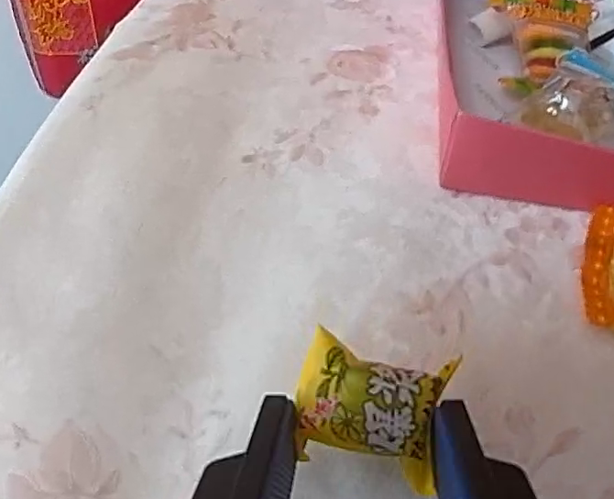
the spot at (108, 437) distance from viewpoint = 5 inches.
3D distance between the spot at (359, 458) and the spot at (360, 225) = 3 inches.
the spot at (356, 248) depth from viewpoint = 7 inches.
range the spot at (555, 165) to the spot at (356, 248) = 3 inches.
